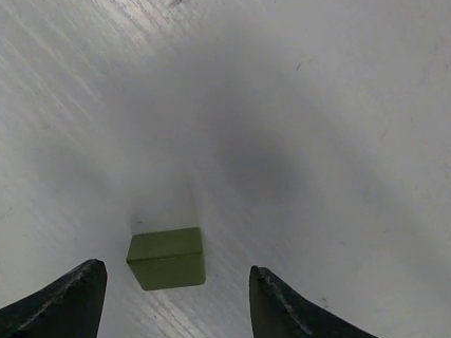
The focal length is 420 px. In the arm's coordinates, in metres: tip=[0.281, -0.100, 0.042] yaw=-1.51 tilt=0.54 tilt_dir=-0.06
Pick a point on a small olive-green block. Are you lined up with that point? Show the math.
Small olive-green block: pixel (166, 258)
Where the gripper would land: (173, 260)
Gap right in the image ≈ -0.002 m
Gap up in the image ≈ 0.001 m
Image right, in the arm's axes = (cos(yaw), sin(yaw)) = (cos(-1.51), sin(-1.51)) = (0.061, -0.998)
Image up, in the arm's axes = (-sin(yaw), cos(yaw)) = (0.998, 0.061)
Move = gap right * image right + gap up * image up = -0.002 * (0.061, -0.998) + 0.001 * (0.998, 0.061) = (0.001, 0.002) m
Goal = tip + move = (0.281, -0.100) + (0.001, 0.002) = (0.282, -0.098) m
Length of the move = sqrt(0.001^2 + 0.002^2) = 0.002 m
Lined up (within 0.02 m)? 0.002 < 0.02, so yes
